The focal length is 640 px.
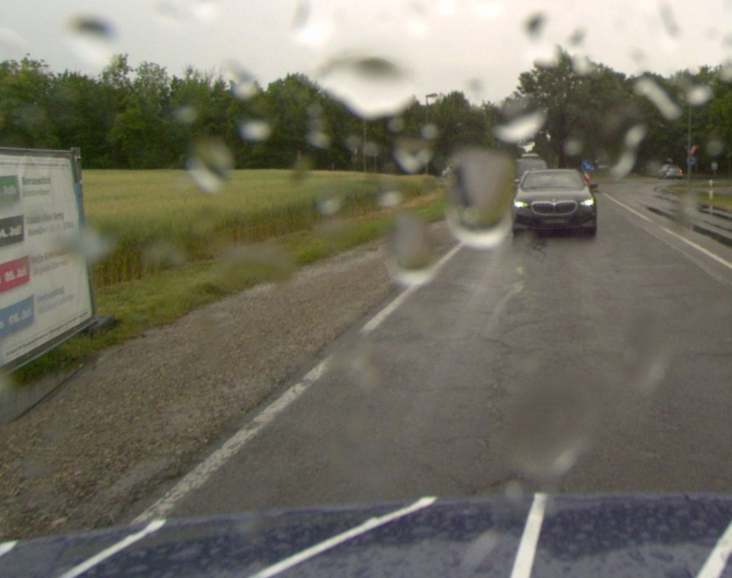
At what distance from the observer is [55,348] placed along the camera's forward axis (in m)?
7.10

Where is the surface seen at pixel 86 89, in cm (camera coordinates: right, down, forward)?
(-3195, -2421, 8514)

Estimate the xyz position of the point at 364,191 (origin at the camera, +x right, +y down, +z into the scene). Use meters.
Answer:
(0.08, -3.59, 24.28)

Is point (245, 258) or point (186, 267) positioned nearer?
point (186, 267)

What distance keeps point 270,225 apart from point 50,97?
270 ft

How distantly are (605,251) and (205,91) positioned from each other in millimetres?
75863

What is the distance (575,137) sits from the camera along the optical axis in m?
53.9

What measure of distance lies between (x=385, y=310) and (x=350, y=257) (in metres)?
5.27

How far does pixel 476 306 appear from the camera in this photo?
7695mm

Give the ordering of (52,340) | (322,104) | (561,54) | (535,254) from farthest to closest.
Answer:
(322,104)
(561,54)
(535,254)
(52,340)

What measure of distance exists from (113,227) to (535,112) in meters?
47.8

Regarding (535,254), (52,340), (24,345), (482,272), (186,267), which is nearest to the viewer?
(24,345)

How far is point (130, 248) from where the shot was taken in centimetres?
1178

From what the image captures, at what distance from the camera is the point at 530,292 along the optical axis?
27.2 ft

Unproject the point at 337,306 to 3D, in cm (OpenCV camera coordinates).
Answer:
(-26, 20, 869)

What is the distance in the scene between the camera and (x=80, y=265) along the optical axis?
25.4ft

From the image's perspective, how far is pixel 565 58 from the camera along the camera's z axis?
53.8m

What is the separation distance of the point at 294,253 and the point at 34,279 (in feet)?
26.2

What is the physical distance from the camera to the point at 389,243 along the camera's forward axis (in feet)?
50.0

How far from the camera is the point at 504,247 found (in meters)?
12.8

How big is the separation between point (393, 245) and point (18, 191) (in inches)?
361

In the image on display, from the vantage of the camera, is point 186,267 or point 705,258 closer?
point 705,258

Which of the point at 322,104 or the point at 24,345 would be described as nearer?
the point at 24,345
